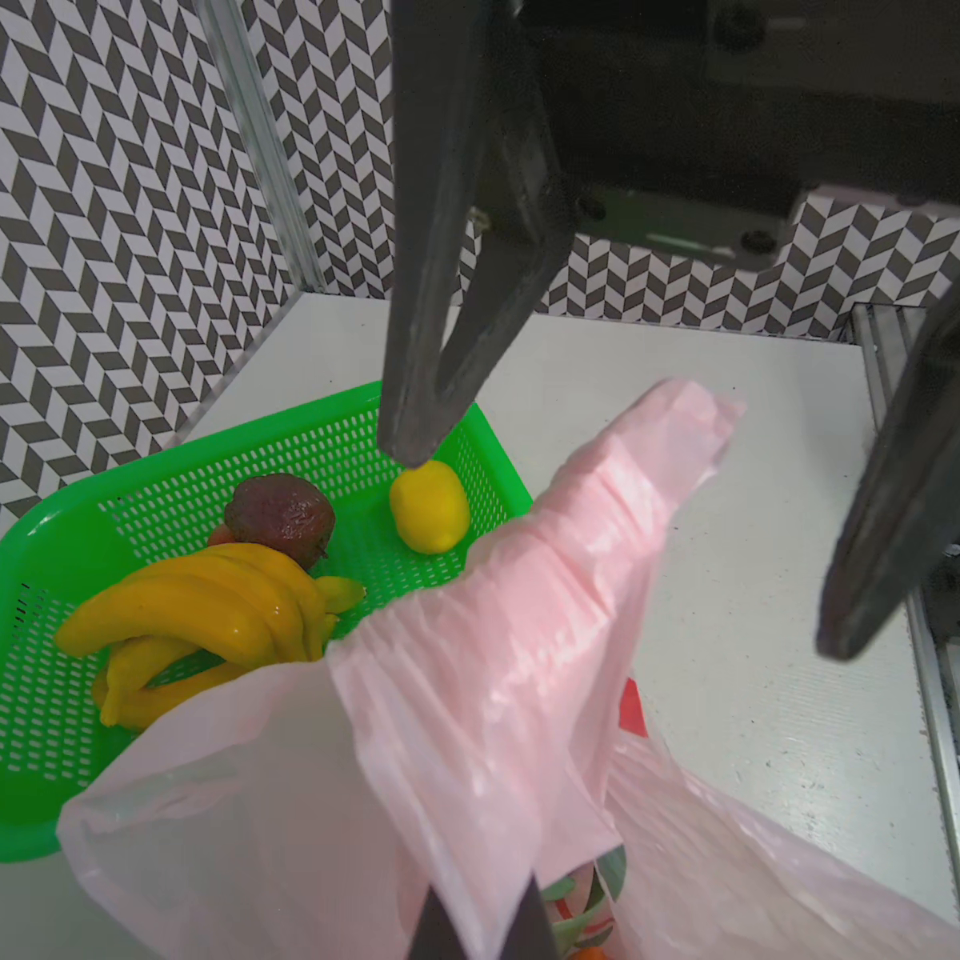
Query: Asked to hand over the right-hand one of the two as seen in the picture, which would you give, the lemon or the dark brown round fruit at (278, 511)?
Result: the lemon
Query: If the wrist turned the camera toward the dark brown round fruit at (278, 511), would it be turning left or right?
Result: left
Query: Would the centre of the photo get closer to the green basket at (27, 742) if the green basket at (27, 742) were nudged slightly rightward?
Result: yes
